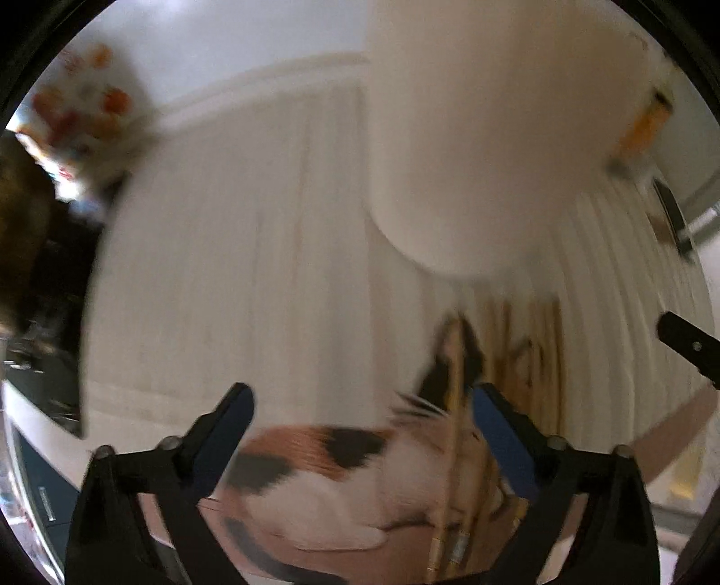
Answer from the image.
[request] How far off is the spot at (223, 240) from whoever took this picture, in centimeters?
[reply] 23.8
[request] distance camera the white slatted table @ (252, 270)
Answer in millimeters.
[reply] 228
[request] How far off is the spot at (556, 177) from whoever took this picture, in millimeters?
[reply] 92
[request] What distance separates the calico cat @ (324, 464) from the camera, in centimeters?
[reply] 18.2
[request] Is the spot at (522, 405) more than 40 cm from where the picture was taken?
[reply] no
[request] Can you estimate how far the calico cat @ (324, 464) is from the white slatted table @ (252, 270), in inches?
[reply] 6.8
